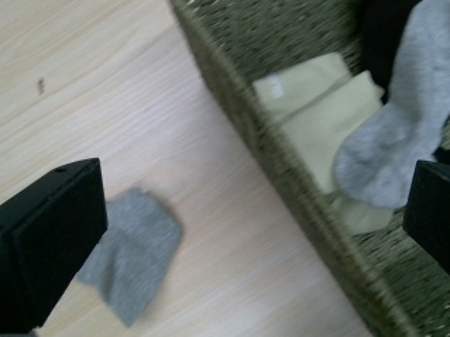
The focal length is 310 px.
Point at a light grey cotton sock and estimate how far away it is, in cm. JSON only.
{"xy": [124, 267], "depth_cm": 23.6}
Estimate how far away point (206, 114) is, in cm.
26.4
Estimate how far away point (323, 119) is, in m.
0.215
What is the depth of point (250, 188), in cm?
25.6
